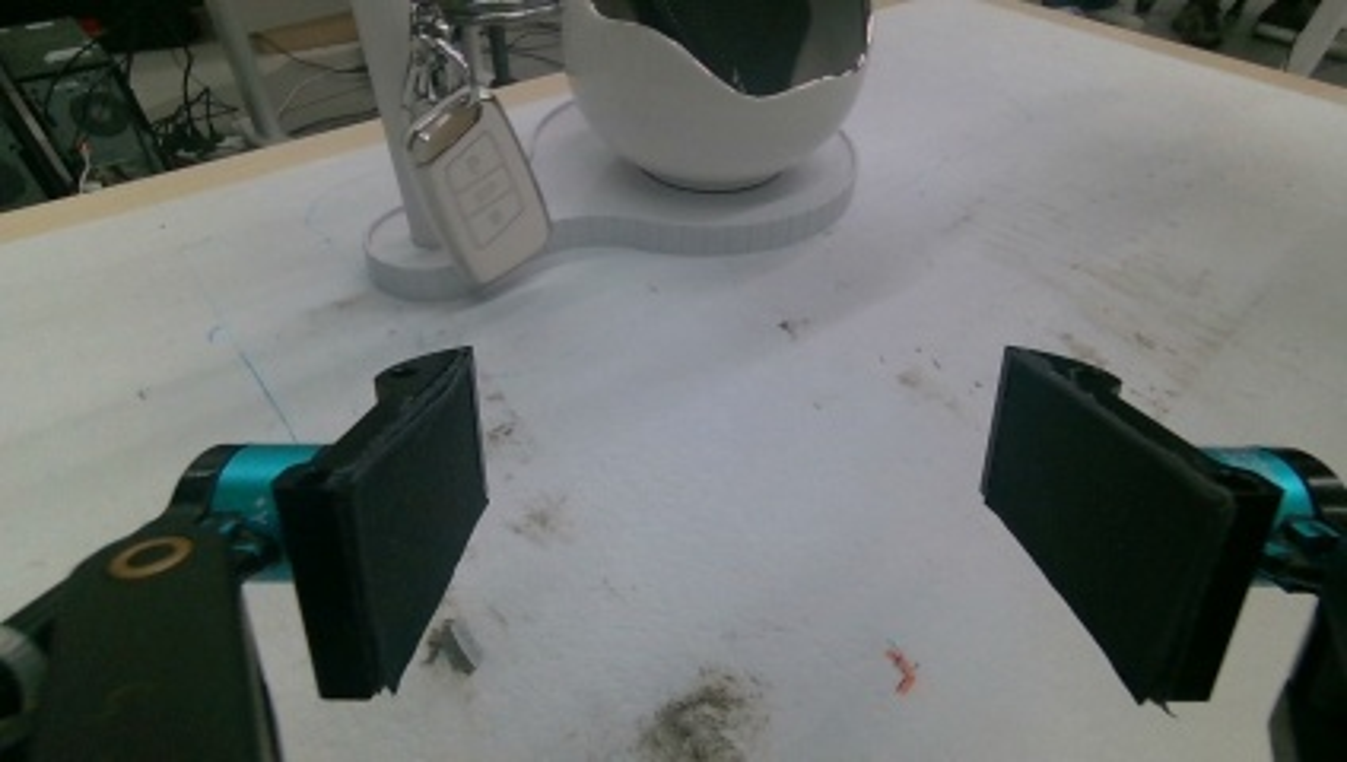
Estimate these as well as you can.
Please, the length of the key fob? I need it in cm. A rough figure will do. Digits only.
7
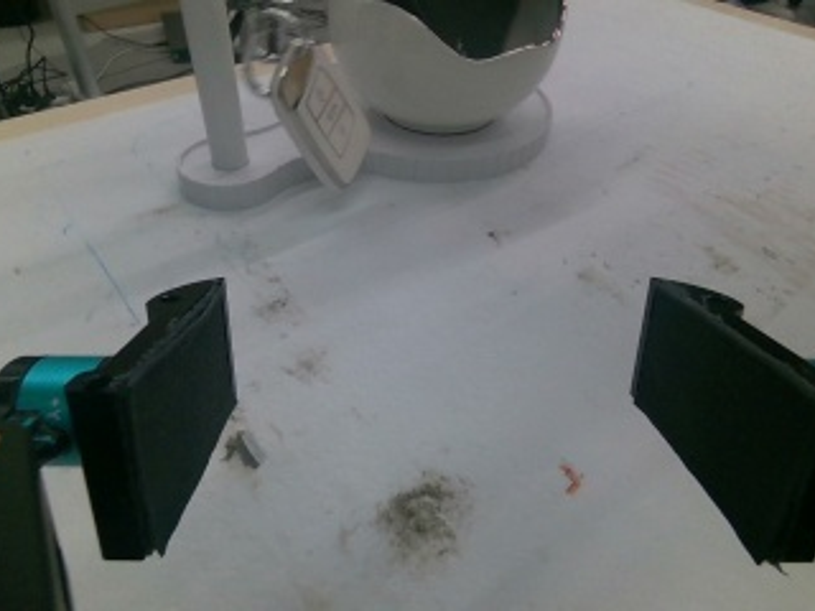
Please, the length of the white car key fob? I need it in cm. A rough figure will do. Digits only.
7
